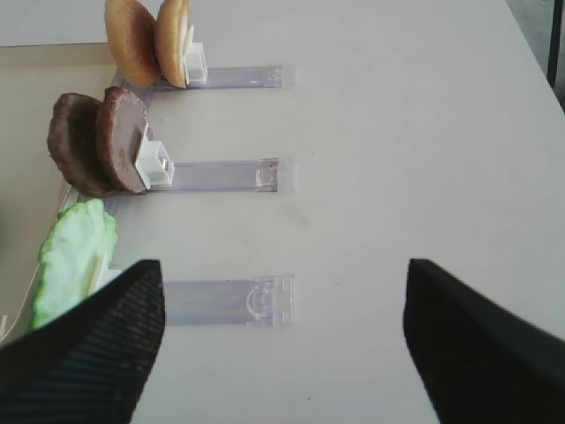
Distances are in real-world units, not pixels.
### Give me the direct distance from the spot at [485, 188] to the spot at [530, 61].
It's about 20.3 cm.

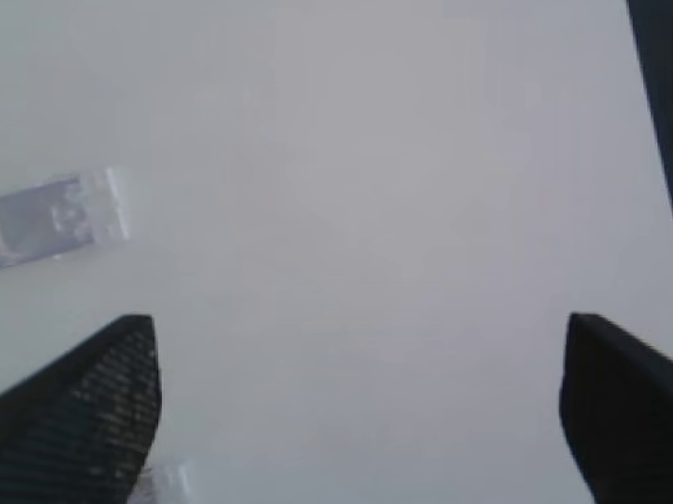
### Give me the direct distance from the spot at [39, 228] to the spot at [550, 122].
It's about 25.7 cm.

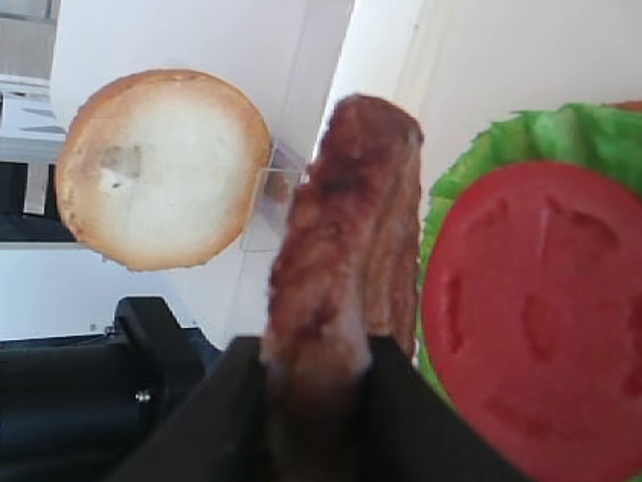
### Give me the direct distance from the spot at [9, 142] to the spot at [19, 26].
It's about 187.5 cm.

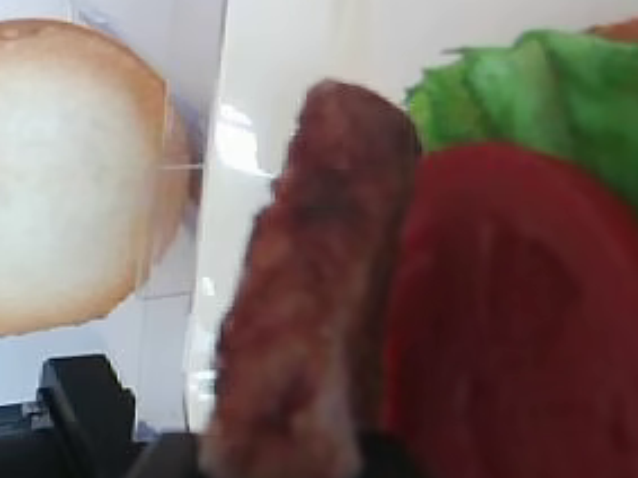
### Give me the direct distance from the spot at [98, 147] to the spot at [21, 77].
It's about 3.0 cm.

